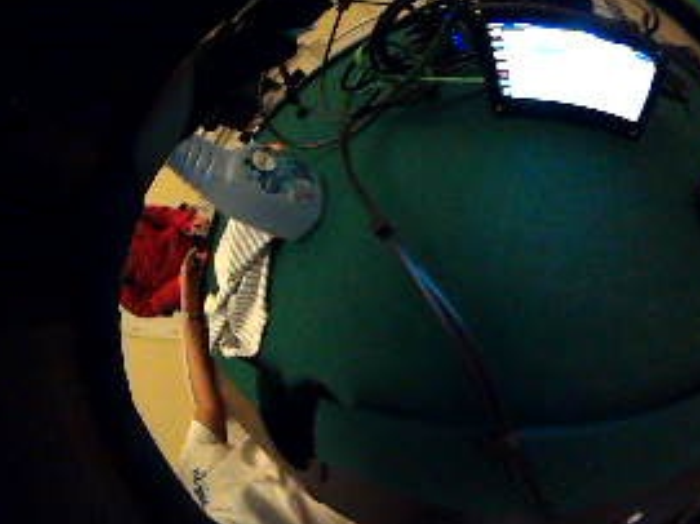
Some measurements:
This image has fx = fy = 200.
how far is point [543, 305] from point [468, 202] in real life
I need it in centimeters.
~8.5 centimetres
Camera distance of point [342, 117] in centimeters?
~29.6 centimetres
Tell me the distance from the camera to point [450, 223]. I need it in centimeters.
~12.3 centimetres
Give me the direct distance from point [450, 223] to point [497, 236]. I need it in centimeters.
~3.4 centimetres
Pick the nearer of point [269, 218] and point [543, 305].
point [543, 305]
Where along the depth axis is point [427, 218], counting from the camera in centimeters?
~13.8 centimetres
How far does point [497, 236] lie from the point of view of this shot in centimeters?
~9.8 centimetres
What is the depth value of point [468, 202] in centimeters?
~11.7 centimetres
